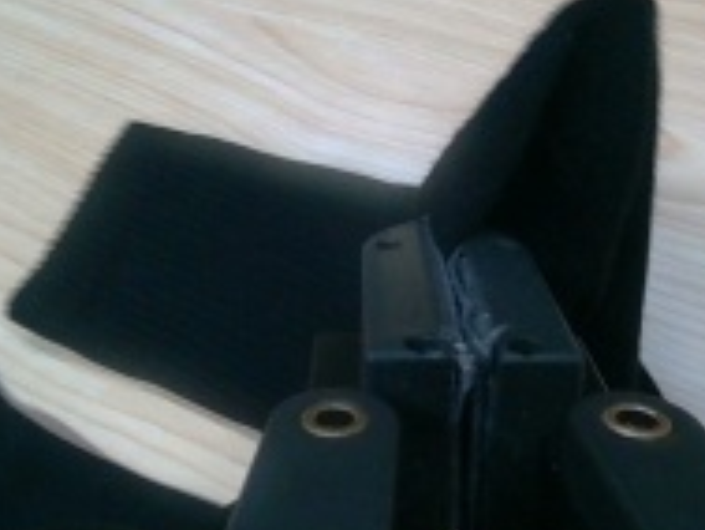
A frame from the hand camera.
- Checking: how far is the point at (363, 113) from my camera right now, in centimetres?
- 23.6 centimetres
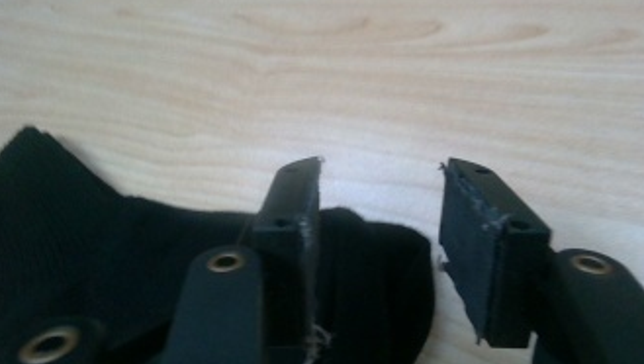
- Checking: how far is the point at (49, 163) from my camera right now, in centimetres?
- 23.8 centimetres
